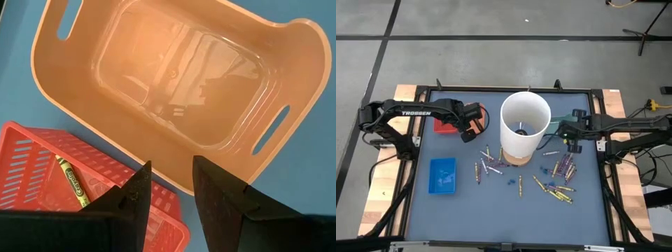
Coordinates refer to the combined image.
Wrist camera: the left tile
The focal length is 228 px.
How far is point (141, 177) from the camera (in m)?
0.080
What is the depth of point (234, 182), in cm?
7.6
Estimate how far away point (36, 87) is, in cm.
22.5
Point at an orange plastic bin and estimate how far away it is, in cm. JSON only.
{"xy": [178, 91], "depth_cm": 18.0}
